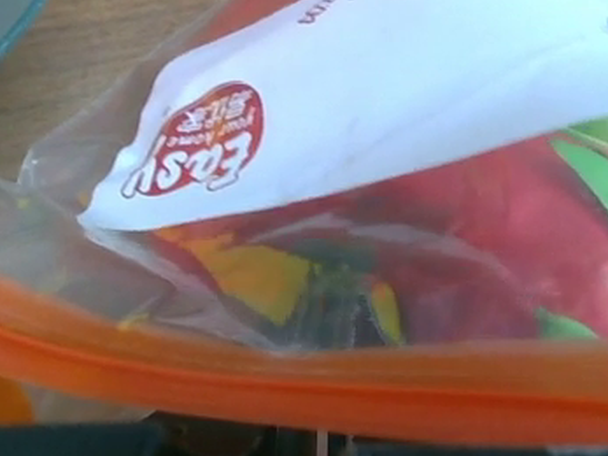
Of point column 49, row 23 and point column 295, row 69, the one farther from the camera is point column 49, row 23.
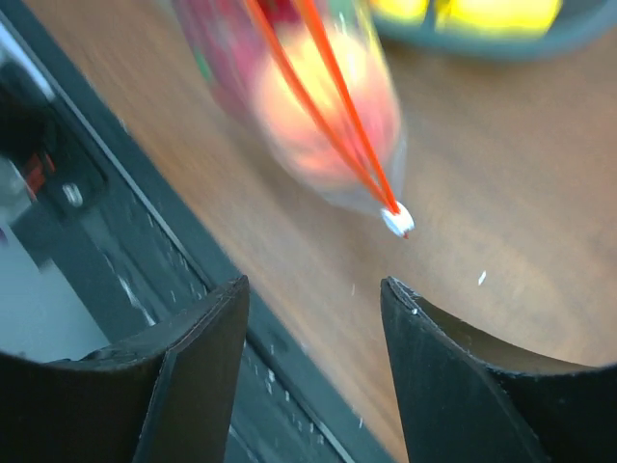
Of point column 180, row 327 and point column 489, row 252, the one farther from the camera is point column 489, row 252.
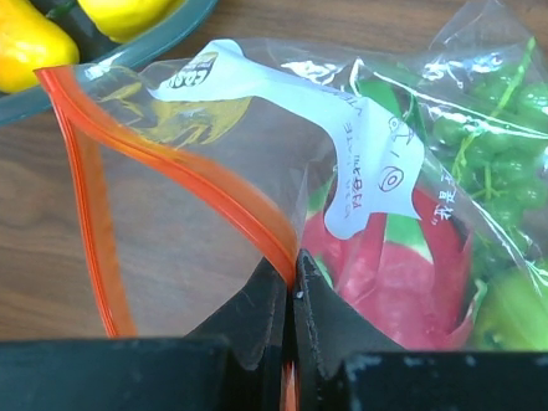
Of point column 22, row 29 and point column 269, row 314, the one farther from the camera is point column 22, row 29.
